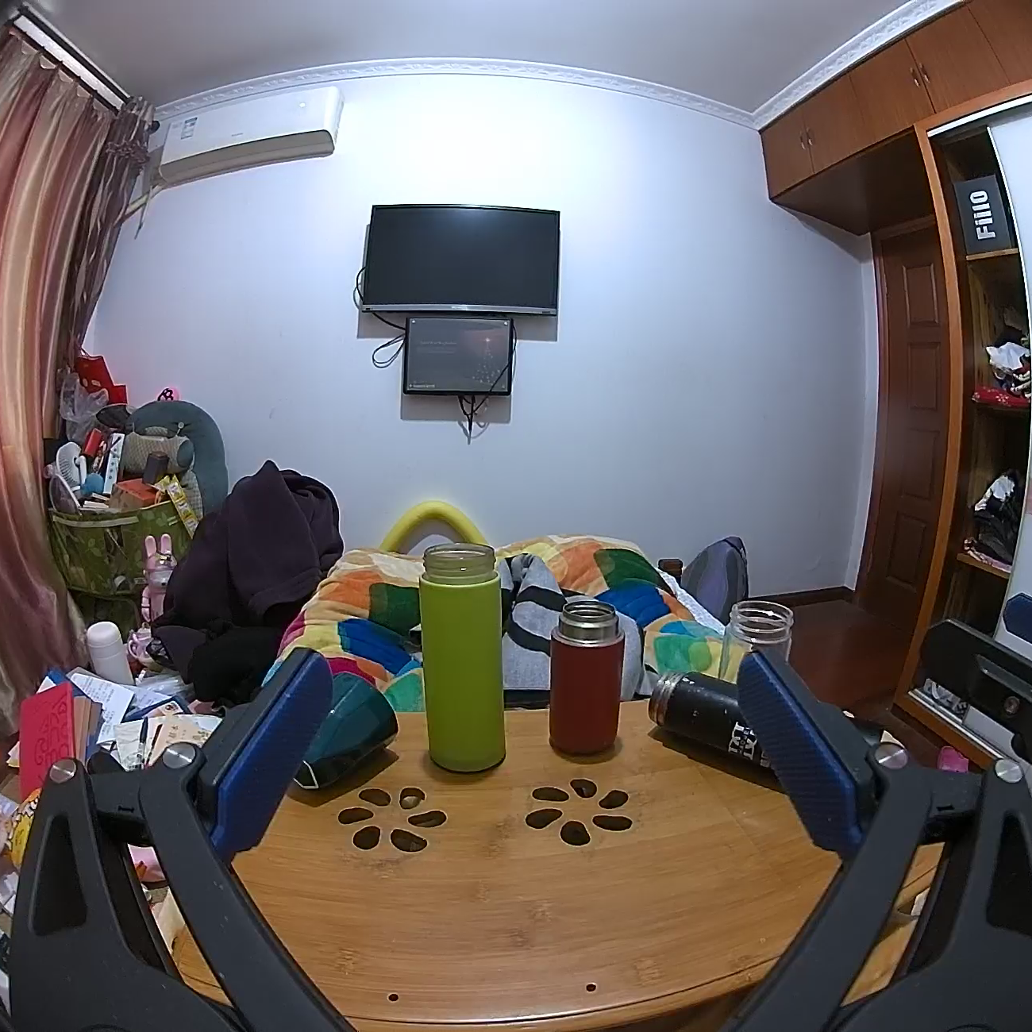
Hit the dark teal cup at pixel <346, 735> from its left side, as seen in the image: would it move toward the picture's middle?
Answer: yes
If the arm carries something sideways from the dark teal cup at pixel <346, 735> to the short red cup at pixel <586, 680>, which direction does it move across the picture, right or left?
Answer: right
